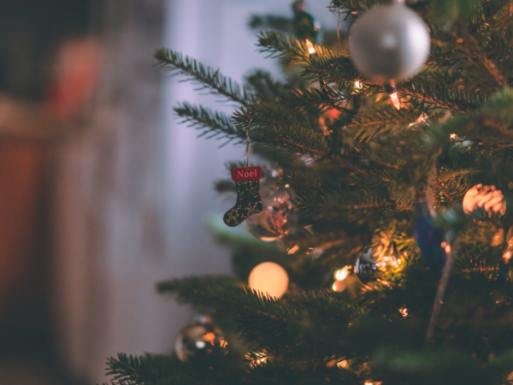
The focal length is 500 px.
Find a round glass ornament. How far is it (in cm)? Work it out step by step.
Location: (271, 212)
Edge pixels: (264, 239), (278, 184)
Apparent size = sqrt((278 - 264)^2 + (239 - 184)^2) = 57 px
Actual size: about 6.5 cm
Depth = focal length * actual size / apparent size = 500 * 6.5 / 57 = 57.0 cm
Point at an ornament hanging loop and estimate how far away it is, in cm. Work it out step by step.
Location: (247, 145)
Edge pixels: (244, 168), (251, 118)
Apparent size = sqrt((251 - 244)^2 + (168 - 118)^2) = 50 px
Actual size: about 5.1 cm
Depth = focal length * actual size / apparent size = 500 * 5.1 / 50 = 51.0 cm
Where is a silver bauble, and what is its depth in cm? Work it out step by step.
Location: (389, 43)
Edge pixels: (350, 50), (428, 36)
Apparent size = sqrt((428 - 350)^2 + (50 - 36)^2) = 79 px
Actual size: about 6.3 cm
Depth = focal length * actual size / apparent size = 500 * 6.3 / 79 = 39.9 cm
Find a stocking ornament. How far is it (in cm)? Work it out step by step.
Location: (245, 191)
Edge pixels: (238, 225), (250, 122)
Apparent size = sqrt((250 - 238)^2 + (225 - 122)^2) = 104 px
Actual size: about 10.5 cm
Depth = focal length * actual size / apparent size = 500 * 10.5 / 104 = 50.5 cm
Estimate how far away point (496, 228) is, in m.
0.411
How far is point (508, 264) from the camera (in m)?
0.444
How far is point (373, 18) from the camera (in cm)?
39.7
